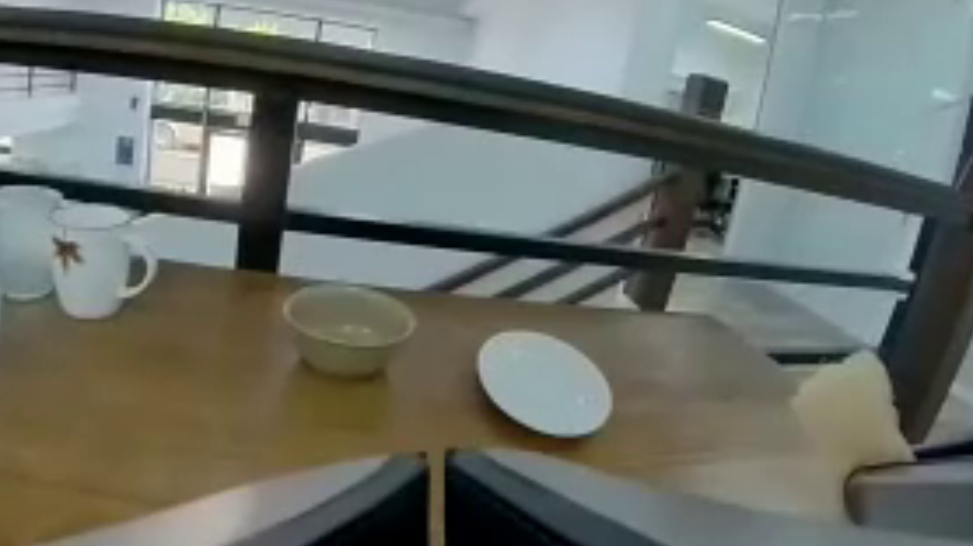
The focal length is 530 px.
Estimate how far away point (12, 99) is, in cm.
388.1
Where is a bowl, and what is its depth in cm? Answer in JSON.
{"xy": [365, 316], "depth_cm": 49.8}
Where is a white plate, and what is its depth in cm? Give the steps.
Pixel: (537, 379)
Opposite edges: (479, 351), (608, 415)
Size in pixels = sqrt((608 - 479)^2 + (415 - 351)^2) = 144 px
Actual size ≈ 13.3 cm
Depth = focal length * actual size / size in pixels = 530 * 13.3 / 144 = 49.0 cm
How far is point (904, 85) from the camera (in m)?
2.81
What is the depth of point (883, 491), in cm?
14.1
